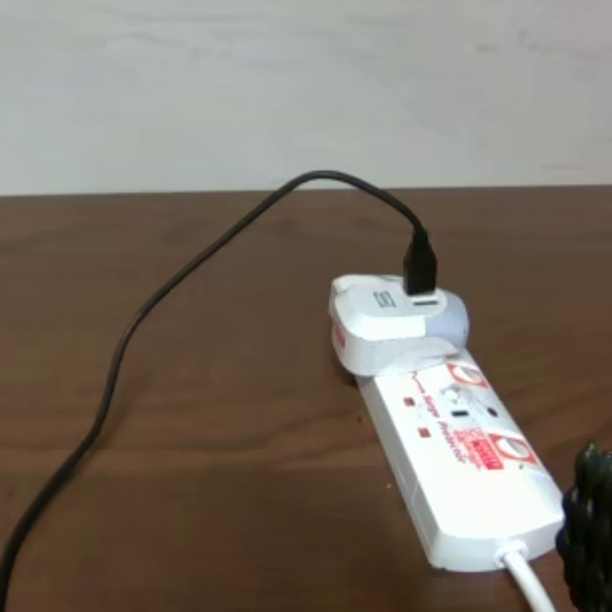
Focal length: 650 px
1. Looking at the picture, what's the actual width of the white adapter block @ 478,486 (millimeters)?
About 61 millimeters across.
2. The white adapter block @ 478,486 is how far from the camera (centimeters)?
About 27.5 centimeters.
